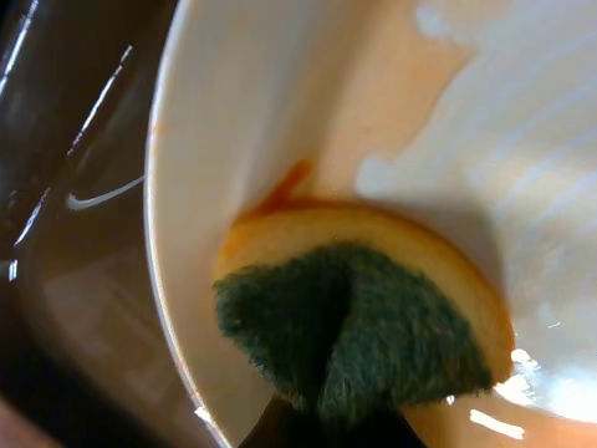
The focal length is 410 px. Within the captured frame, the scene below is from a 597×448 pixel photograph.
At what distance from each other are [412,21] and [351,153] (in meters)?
0.026

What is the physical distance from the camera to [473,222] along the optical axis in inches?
2.96

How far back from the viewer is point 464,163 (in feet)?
0.237

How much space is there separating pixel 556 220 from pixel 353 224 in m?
0.038

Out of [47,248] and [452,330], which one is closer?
[452,330]

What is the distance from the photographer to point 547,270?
0.242 ft

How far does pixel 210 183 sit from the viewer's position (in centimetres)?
8.4

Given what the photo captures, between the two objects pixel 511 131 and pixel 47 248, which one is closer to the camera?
pixel 511 131

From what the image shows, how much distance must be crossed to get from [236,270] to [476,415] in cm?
6.3

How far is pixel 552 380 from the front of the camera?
0.081m

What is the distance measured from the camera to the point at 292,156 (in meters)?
0.083

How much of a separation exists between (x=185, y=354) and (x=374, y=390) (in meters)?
0.046

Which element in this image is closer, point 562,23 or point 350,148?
point 562,23

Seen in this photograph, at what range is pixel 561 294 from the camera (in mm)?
75

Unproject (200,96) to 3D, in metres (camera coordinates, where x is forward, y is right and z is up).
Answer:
(0.075, -0.017, 0.023)

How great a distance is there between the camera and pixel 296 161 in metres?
0.083

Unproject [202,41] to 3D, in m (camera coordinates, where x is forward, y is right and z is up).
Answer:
(0.070, -0.016, 0.031)

